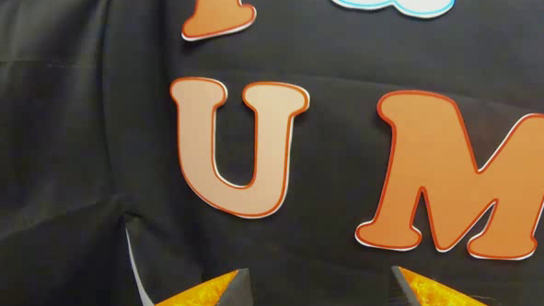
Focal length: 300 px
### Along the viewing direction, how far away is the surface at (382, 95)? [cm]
Looks like 42 centimetres.

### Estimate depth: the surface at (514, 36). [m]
Around 0.32 metres.

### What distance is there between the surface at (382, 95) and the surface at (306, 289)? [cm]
The distance is about 46 centimetres.

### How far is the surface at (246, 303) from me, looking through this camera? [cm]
The camera is 14 centimetres from the surface at (246, 303).

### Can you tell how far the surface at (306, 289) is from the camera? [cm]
I'd say 56 centimetres.

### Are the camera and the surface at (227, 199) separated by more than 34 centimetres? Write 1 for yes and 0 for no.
1

